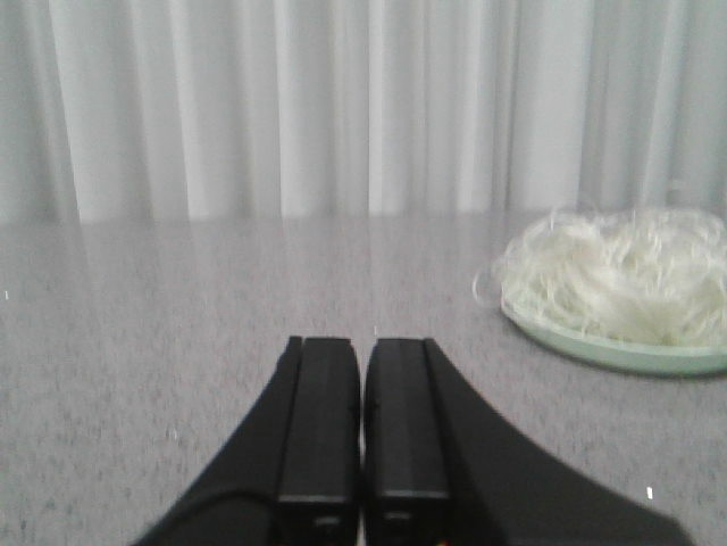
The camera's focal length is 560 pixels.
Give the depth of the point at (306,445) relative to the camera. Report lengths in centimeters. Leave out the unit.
8.1
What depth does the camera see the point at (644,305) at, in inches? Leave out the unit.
14.2
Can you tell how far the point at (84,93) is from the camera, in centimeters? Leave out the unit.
73.8
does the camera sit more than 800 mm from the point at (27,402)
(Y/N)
N
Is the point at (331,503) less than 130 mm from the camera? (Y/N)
Y
